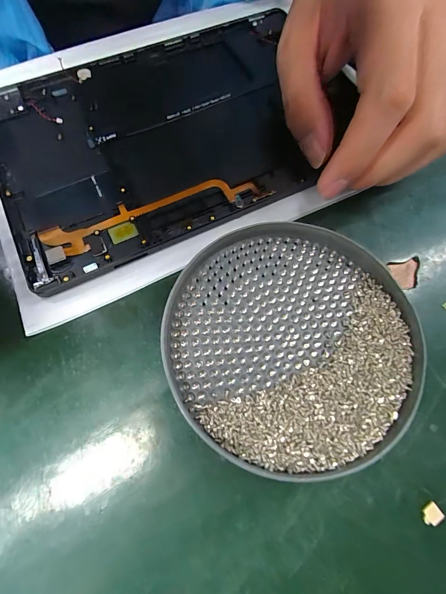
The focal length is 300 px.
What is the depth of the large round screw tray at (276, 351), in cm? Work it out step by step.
Edge pixels: (160, 348), (426, 348)
Physical size: about 12.4 cm
Size in pixels = 426 - 160 = 266 px
Depth = focal length * physical size / size in pixels = 300 * 12.4 / 266 = 14.0 cm
